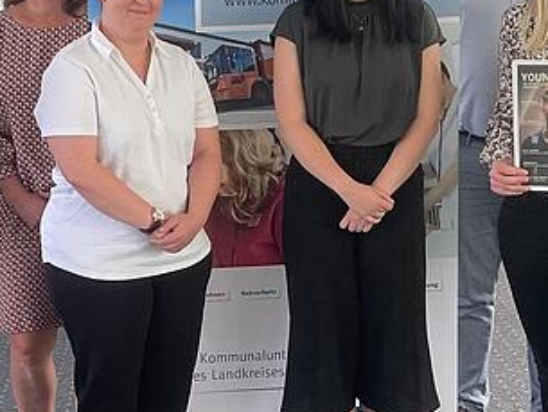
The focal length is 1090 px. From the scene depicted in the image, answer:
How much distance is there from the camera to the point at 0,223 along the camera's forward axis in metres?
2.89

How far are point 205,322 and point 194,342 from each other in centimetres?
32

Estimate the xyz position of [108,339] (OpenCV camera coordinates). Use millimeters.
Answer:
(-386, 310, 2537)

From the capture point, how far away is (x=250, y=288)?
3.01 m

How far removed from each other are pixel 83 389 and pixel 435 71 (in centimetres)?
115

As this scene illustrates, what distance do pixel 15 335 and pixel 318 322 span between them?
0.83 meters

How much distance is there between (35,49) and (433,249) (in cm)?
121

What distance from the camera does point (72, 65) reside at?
8.15ft

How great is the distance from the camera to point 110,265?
2.51 m

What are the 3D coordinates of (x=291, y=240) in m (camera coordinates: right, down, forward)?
(0.04, 0.08, 2.72)

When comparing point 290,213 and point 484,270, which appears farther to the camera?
point 484,270

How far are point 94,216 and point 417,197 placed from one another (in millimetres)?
803

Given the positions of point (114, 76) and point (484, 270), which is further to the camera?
point (484, 270)

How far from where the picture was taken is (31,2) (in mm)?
2843

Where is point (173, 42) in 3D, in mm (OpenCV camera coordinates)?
(-263, -427, 2838)

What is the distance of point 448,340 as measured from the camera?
10.3 ft

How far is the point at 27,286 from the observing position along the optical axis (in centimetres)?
288

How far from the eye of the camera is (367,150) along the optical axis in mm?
2655

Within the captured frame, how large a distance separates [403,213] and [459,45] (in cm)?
56

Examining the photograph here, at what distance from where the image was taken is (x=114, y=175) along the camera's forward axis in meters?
2.49

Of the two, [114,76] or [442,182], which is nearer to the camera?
[114,76]
